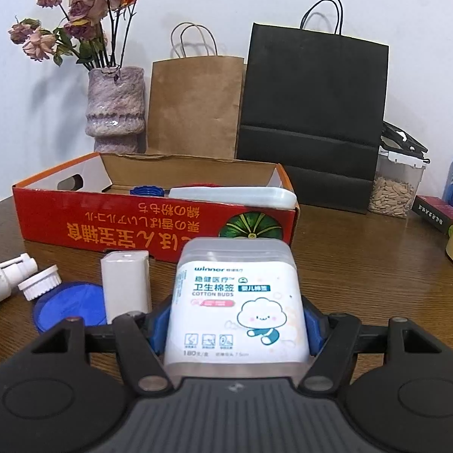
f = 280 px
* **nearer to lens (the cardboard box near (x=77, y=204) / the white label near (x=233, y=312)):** The white label.
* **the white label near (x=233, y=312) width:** 2.1 inches.
